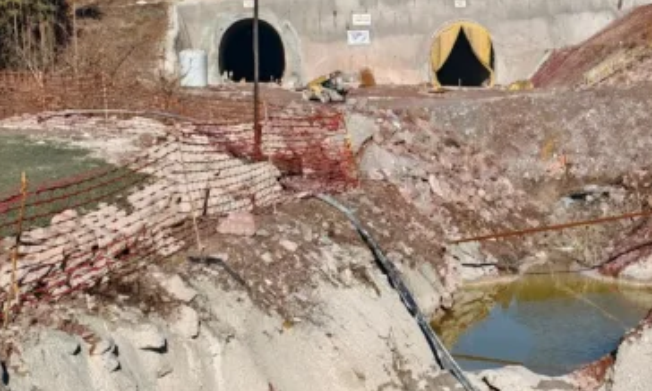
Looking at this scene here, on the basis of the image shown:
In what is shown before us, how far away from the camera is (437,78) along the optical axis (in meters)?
53.5

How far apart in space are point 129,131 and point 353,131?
275 inches

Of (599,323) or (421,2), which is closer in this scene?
(599,323)

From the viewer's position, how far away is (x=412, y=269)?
20.9 m

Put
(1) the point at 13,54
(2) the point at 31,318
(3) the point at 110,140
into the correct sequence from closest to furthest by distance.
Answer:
(2) the point at 31,318
(3) the point at 110,140
(1) the point at 13,54

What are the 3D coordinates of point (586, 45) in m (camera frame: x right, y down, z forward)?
(13.33, -7.66, 45.47)

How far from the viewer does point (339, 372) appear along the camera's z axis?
51.3 ft

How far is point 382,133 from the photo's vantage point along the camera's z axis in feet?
95.5

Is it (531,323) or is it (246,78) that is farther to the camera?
(246,78)

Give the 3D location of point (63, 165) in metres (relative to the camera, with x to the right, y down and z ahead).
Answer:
(-5.51, -0.63, 19.81)

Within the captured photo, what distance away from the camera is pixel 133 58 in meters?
48.2

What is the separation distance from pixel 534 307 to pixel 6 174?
12.4 m

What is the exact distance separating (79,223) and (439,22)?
119 feet

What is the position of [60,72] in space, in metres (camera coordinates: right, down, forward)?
(-10.25, -4.77, 36.37)

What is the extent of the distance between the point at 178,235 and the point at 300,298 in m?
2.55

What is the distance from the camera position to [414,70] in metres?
48.9

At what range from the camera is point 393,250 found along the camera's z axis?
21.0m

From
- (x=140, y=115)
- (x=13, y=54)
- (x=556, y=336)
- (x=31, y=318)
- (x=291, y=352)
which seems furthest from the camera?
(x=13, y=54)

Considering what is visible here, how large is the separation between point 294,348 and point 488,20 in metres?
35.9

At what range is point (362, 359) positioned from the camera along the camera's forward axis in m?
16.1

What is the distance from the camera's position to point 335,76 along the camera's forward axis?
43.5 m

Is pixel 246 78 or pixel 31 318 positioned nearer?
pixel 31 318

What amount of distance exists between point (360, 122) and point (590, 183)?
25.9 feet
